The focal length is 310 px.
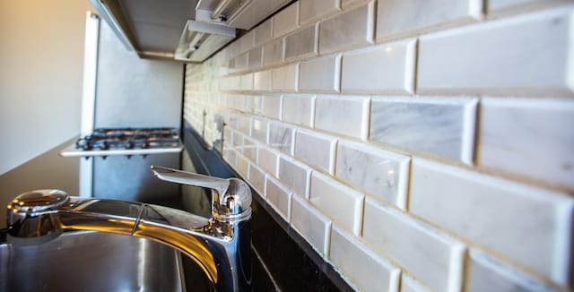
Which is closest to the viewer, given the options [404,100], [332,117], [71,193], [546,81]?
[546,81]

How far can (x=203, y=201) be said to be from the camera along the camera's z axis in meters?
1.02

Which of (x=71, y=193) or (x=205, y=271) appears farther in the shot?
(x=71, y=193)

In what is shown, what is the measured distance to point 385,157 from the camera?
1.21ft

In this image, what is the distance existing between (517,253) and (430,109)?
0.47ft

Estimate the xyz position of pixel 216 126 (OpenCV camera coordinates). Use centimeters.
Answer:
(-32, -9, 140)

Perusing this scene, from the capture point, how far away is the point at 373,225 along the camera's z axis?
0.39m

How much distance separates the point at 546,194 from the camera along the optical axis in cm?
21

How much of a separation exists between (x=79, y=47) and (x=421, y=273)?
11.1 feet

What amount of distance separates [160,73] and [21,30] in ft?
3.95

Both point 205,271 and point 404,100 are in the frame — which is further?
point 205,271

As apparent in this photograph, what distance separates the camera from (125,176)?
1469mm

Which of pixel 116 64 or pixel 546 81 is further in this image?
pixel 116 64

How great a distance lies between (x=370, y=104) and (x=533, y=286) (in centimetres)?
25

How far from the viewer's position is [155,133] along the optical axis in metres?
2.32

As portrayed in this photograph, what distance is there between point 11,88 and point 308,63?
322 cm

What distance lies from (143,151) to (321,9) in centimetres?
154

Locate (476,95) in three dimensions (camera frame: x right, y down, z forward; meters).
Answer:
(0.16, -0.04, 0.26)

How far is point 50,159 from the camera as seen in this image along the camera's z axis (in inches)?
60.7

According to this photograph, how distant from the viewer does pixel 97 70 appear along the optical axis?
254cm

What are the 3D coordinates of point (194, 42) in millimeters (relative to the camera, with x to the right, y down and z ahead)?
(-388, -432, 1287)

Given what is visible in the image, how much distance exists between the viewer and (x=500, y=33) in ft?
0.80

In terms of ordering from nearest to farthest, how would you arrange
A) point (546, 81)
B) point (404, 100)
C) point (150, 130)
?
point (546, 81), point (404, 100), point (150, 130)
